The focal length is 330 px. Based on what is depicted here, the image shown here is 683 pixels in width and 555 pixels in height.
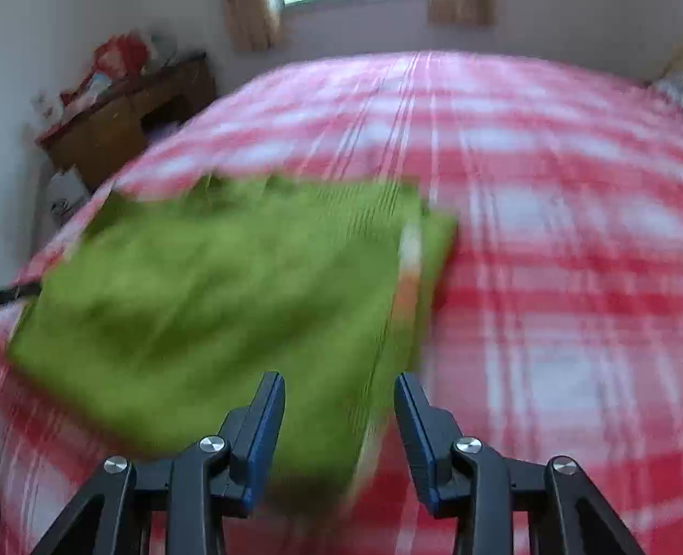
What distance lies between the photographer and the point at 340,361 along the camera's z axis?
16.2cm

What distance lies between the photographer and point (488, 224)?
25.5 centimetres

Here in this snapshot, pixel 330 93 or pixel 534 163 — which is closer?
pixel 534 163

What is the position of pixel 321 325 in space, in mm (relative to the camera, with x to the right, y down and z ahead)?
(-11, 27, 186)

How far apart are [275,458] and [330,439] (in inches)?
1.04

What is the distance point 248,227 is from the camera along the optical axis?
28.2 centimetres

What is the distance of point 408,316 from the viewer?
0.576 feet

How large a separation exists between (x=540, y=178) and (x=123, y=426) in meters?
0.41

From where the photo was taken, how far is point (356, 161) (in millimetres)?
365

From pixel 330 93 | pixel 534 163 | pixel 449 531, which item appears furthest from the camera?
pixel 330 93

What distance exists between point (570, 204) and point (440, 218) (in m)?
0.14

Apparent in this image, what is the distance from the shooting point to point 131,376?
18.5 cm

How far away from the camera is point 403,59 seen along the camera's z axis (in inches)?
36.74

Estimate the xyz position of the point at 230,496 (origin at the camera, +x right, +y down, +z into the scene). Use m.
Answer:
(-0.026, 0.050, 0.062)

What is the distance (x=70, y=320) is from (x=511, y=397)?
1.124 feet

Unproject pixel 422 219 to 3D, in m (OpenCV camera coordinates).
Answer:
(0.060, -0.043, 0.239)

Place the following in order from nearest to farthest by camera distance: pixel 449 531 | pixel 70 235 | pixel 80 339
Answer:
pixel 449 531 → pixel 80 339 → pixel 70 235

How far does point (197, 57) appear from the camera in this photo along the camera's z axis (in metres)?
1.73

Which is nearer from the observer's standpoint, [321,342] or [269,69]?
[321,342]

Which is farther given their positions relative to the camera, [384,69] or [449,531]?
[384,69]

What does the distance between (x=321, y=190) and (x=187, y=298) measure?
166mm

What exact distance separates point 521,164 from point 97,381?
0.44m

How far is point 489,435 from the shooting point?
0.14 m
